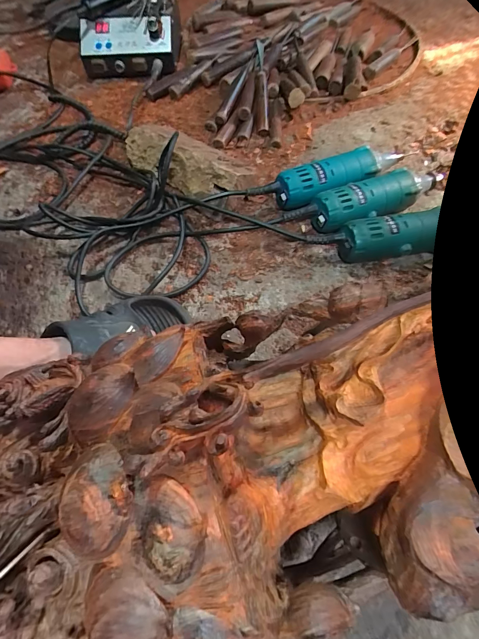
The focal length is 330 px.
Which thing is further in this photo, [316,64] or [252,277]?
[316,64]

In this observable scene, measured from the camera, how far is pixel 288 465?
0.177 metres

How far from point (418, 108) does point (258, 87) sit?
30.6 cm

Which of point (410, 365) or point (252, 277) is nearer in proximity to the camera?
point (410, 365)

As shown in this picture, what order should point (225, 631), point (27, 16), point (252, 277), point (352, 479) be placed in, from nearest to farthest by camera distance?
point (225, 631)
point (352, 479)
point (252, 277)
point (27, 16)

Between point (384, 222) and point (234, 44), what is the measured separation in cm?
59.1

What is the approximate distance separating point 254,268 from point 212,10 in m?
0.713

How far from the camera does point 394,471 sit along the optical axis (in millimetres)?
172

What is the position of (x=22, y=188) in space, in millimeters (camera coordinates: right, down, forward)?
(-352, -212, 532)

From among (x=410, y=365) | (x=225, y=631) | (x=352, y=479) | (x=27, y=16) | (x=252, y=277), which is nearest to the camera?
(x=225, y=631)

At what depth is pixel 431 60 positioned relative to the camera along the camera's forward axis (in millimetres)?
692

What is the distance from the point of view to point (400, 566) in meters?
0.157

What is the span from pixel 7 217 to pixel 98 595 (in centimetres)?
53.9

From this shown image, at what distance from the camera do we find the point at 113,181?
0.524 metres

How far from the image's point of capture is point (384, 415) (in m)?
0.177

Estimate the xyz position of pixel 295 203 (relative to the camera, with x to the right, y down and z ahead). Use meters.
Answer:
(0.077, -0.159, 0.452)

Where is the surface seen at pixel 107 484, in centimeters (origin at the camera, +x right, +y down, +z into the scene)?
(-5.8, 7.2, 14.4)

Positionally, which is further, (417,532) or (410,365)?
(410,365)

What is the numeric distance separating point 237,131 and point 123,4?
36.2 cm

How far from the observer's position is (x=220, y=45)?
2.216 ft

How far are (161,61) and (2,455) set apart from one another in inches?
28.83

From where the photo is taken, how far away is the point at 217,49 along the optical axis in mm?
668

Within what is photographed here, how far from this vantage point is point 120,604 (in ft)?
0.447
